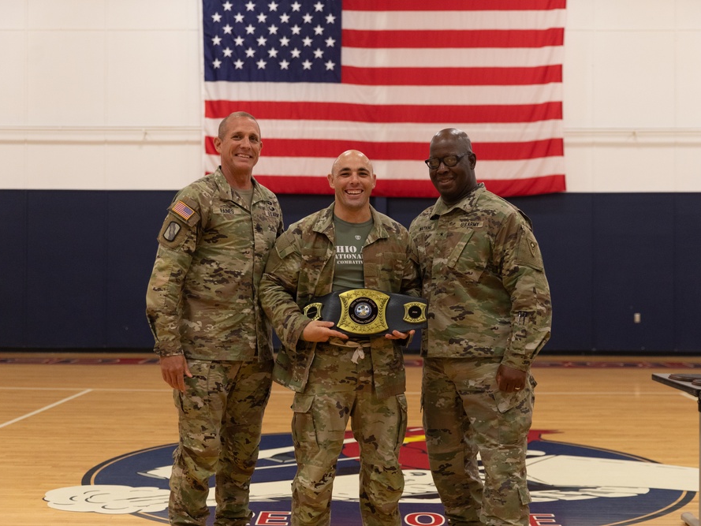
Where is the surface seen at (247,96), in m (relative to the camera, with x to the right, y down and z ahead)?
(-1.51, -2.45, 10.72)

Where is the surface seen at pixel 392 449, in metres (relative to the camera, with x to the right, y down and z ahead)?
(0.18, 0.82, 3.19)

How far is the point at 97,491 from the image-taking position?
4526mm

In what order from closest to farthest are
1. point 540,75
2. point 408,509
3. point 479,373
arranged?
point 479,373 → point 408,509 → point 540,75

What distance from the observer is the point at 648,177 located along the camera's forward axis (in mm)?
10755

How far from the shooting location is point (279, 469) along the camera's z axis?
4.99m

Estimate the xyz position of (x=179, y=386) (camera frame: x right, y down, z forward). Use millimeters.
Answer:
(-789, 567, 3359)

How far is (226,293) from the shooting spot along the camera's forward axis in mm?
3470

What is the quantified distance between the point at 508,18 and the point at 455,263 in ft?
26.6

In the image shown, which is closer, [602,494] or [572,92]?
[602,494]

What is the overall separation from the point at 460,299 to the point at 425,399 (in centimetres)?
54

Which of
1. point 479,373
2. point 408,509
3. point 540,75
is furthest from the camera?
point 540,75

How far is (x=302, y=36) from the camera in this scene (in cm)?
1068

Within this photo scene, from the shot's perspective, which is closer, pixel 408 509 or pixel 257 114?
pixel 408 509

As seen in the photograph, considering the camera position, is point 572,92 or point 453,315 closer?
point 453,315

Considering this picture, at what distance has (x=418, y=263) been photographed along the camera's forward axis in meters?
3.53

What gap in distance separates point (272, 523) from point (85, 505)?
3.87 ft

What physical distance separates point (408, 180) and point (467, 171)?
7211 mm

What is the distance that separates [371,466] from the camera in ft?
10.4

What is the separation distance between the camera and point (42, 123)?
11062mm

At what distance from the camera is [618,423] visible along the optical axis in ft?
21.3

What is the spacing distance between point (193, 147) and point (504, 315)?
839cm

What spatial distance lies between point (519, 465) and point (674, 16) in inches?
376
